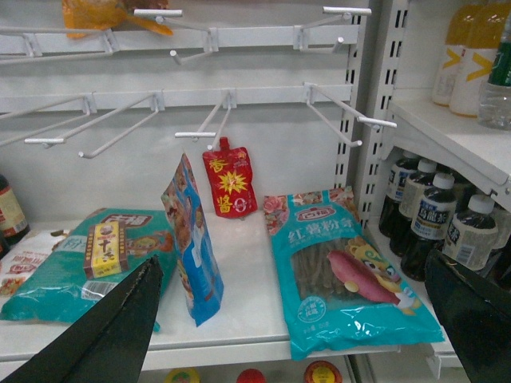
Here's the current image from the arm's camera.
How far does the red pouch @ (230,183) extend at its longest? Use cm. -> 17.4 cm
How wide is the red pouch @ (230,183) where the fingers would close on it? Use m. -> 0.096 m
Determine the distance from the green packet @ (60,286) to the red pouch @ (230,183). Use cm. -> 35.7 cm
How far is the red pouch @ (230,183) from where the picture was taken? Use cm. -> 68.9 cm
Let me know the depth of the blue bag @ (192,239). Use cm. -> 40.5 cm
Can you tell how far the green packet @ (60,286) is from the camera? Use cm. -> 45.8 cm
